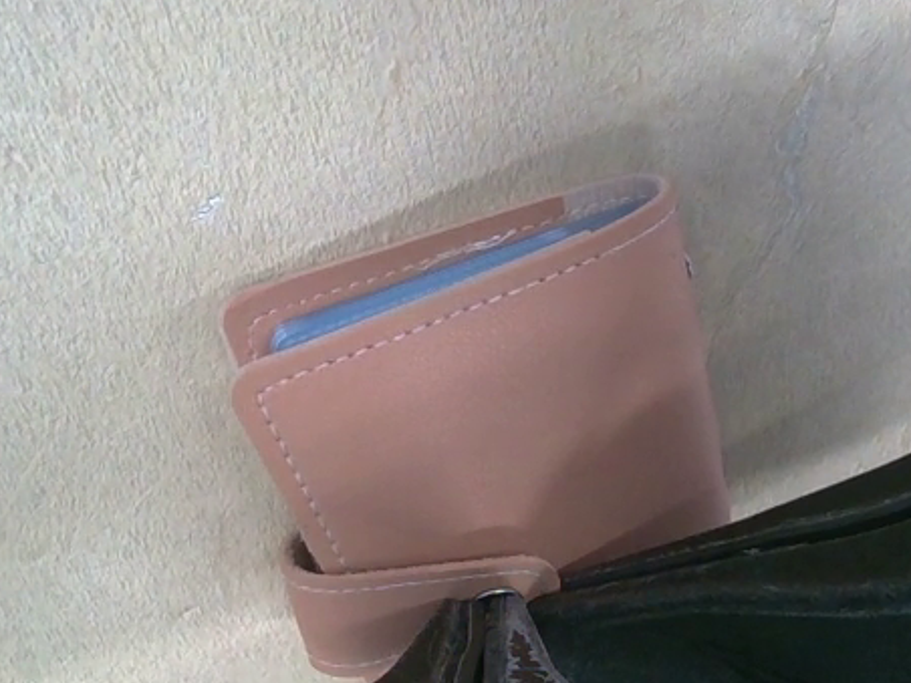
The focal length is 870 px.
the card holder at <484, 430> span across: 7.5 cm
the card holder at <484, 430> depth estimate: 13.9 cm
